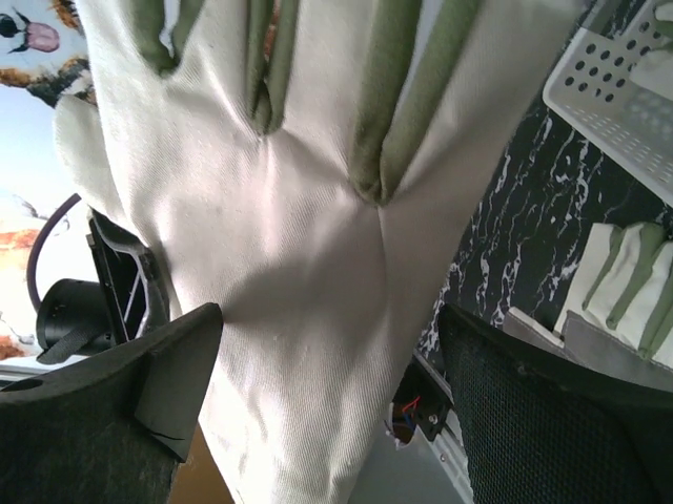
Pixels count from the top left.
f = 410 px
1. distance from camera to point [265, 60]? [inches] Return JSON.
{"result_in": 4.7}
2. How much farther off is point [509, 286] than point [157, 274]? [inches] Return JSON.
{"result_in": 13.7}
3. Note to self: check how much farther point [245, 392] is from the camera than point [310, 293]. [inches] Return JSON.
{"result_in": 0.8}
4. I want the one farther from the camera, point [33, 131] or point [248, 307]. Return JSON.
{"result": "point [33, 131]"}
5. Estimate the true distance between point [245, 392] and point [157, 274]. [inches] Return JSON.
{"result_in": 2.2}
6. Measure point [33, 131] to point [509, 286], straight line. [inches] Return JSON.
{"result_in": 33.2}
